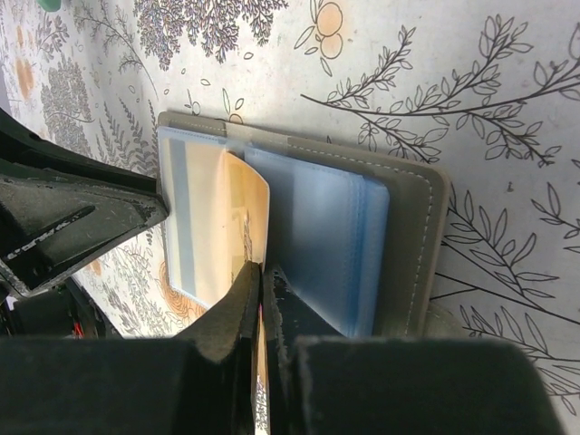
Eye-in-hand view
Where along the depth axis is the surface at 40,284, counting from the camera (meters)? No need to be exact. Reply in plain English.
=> The distance between the lens and the surface at 40,284 is 0.19 m.
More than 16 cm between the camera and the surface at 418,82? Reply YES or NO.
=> NO
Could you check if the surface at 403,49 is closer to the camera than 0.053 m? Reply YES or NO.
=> NO
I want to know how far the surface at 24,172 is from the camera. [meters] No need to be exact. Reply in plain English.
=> Measured from the camera, the surface at 24,172 is 0.17 m away.
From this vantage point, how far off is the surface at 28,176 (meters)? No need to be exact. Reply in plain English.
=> From where the picture was taken, the surface at 28,176 is about 0.17 m away.
